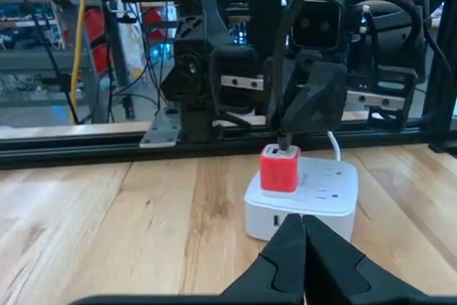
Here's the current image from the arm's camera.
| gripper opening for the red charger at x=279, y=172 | 0.033m. |
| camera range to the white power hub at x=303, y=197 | 0.275m. |
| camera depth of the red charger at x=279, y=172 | 0.272m. |
